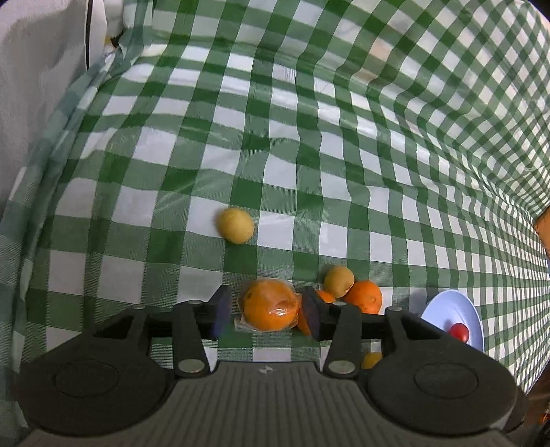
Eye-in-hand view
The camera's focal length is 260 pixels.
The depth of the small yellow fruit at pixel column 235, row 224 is 189 millimeters.
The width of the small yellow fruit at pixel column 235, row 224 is 27 millimeters.
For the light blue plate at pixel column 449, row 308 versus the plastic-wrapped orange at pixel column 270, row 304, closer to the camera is the plastic-wrapped orange.
